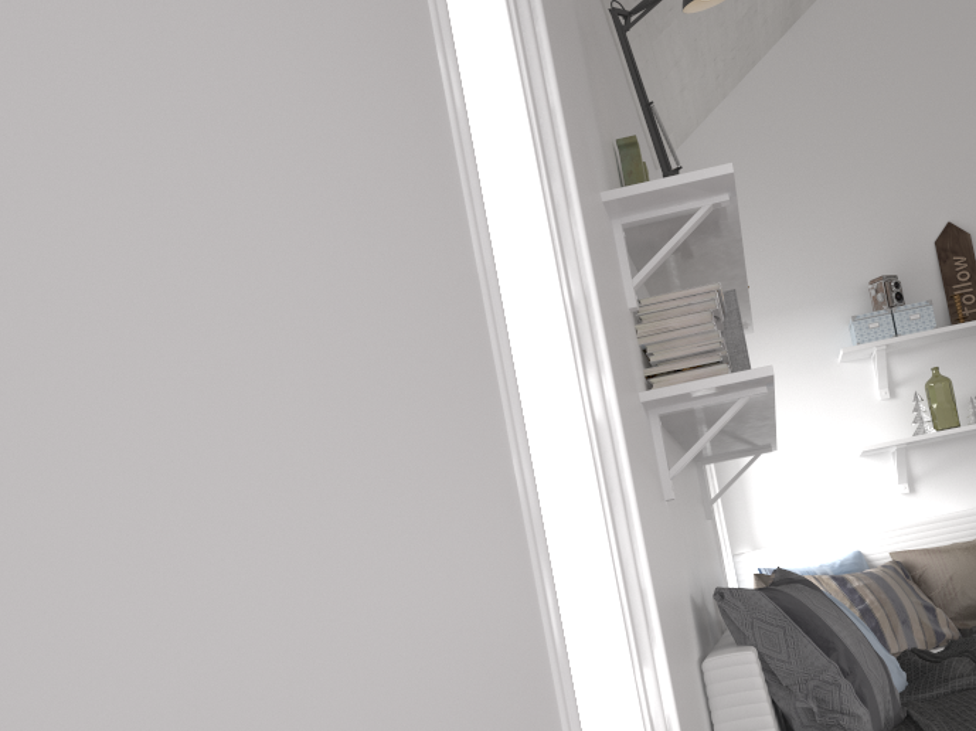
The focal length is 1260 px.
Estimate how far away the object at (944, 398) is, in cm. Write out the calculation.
Edges: (934, 366), (947, 429)
True size ≈ 26.4 cm
Size in pixels = √((947 - 934)² + (429 - 366)²) = 64 px
Distance = focal length · true size / size in pixels = 1260 · 26.4 / 64 = 519.8 cm
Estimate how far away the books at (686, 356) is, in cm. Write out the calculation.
Edges: (645, 363), (727, 351)
True size ≈ 18.6 cm
Size in pixels = √((727 - 645)² + (363 - 351)²) = 83 px
Distance = focal length · true size / size in pixels = 1260 · 18.6 / 83 = 282.4 cm
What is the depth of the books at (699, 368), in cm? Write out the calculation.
Edges: (649, 373), (726, 366)
True size ≈ 17.4 cm
Size in pixels = √((726 - 649)² + (373 - 366)²) = 77 px
Distance = focal length · true size / size in pixels = 1260 · 17.4 / 77 = 284.7 cm
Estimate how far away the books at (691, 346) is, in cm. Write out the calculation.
Edges: (649, 354), (724, 339)
True size ≈ 17.3 cm
Size in pixels = √((724 - 649)² + (354 - 339)²) = 76 px
Distance = focal length · true size / size in pixels = 1260 · 17.3 / 76 = 286.8 cm
